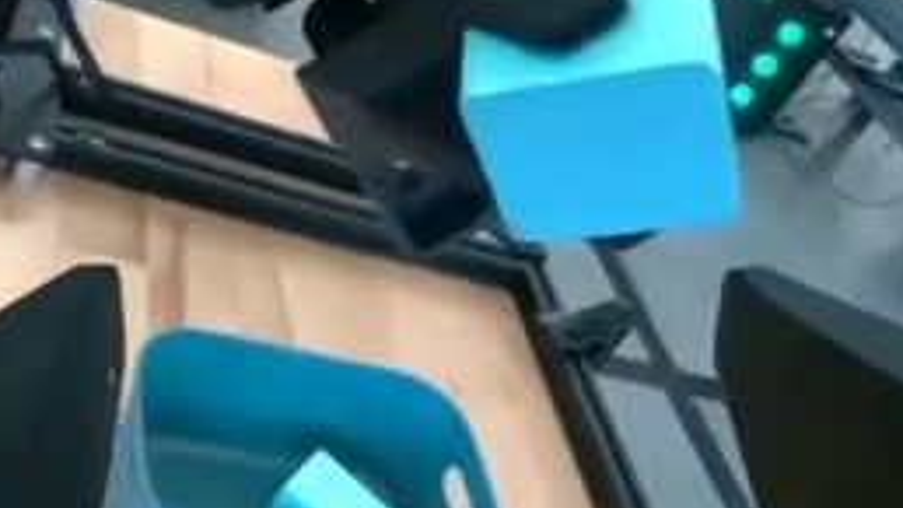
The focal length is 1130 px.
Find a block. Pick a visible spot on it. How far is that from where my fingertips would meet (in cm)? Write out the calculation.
Where the fingertips would meet: pixel (404, 337), depth: about 10.9 cm
Block: pixel (600, 71), depth: about 13.9 cm
Ahead = object depth - fingertip depth = 13.9 - 10.9 = 3.0 cm
Right of the fingertips: about 2.7 cm
Down from the fingertips: about -2.8 cm
Straight-line distance = sqrt(ahead^2 + right^2 + down^2) = sqrt(3.0^2 + 2.7^2 + (-2.8)^2) = 4.9 cm
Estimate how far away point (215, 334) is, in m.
0.457
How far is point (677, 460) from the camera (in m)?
2.073
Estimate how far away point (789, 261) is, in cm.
298.4
